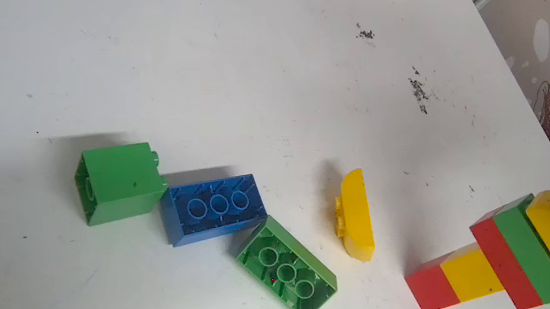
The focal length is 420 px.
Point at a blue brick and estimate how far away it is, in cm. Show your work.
Location: (207, 209)
Endpoints: (163, 219), (259, 196)
Apparent size = √((259 − 163)² + (219 − 196)²) = 99 px
Actual size ≈ 6.8 cm
Distance = focal length × actual size / apparent size = 420 × 6.8 / 99 = 28.8 cm
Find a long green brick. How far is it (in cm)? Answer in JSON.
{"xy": [536, 261], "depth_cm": 28.1}
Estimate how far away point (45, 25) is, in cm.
29.0
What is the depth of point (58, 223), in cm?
24.1
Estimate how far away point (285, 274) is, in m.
0.283
